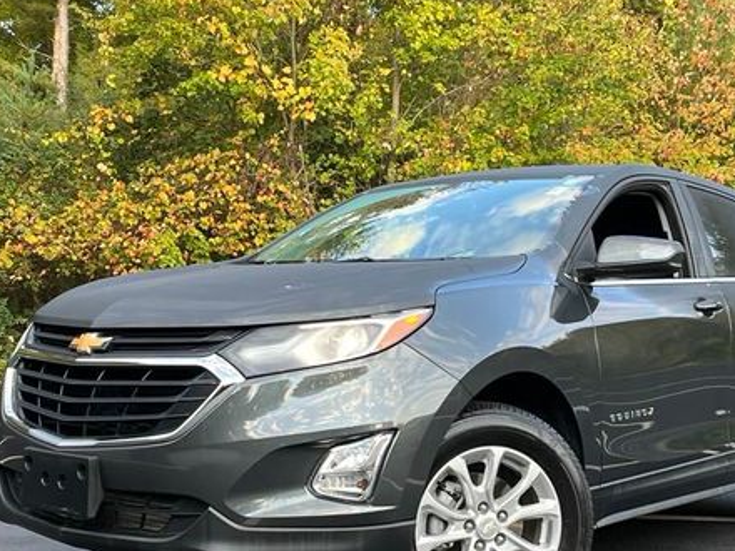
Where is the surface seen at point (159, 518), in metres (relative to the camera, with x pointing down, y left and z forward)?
(0.77, 0.66, 3.39)

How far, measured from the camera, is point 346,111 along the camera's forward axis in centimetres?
1325

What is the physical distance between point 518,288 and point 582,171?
107 cm

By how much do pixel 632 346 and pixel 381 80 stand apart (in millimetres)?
9675

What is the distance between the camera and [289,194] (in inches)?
526

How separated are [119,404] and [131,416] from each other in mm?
69

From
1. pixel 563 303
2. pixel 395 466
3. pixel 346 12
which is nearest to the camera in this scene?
pixel 395 466

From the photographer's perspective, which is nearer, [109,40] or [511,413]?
[511,413]

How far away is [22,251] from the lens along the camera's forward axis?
1386 cm

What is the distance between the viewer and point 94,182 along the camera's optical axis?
14746 millimetres

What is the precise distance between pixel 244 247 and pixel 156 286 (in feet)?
31.7

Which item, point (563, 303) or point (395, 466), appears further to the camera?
point (563, 303)

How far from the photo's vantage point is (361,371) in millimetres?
3366

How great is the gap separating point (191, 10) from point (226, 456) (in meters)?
10.5

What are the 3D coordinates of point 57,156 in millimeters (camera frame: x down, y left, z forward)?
(-1698, 4401, 15317)

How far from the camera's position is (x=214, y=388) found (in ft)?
10.9

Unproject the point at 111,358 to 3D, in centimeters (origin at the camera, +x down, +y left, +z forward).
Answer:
(27, 84, 352)

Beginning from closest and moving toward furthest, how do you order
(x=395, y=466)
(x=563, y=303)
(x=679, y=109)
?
(x=395, y=466)
(x=563, y=303)
(x=679, y=109)

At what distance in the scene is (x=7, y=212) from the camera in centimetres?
1441

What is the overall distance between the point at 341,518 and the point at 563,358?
109cm

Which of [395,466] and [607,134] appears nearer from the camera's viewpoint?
[395,466]

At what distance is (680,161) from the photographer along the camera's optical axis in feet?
50.5

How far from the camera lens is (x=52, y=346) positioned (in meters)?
3.85
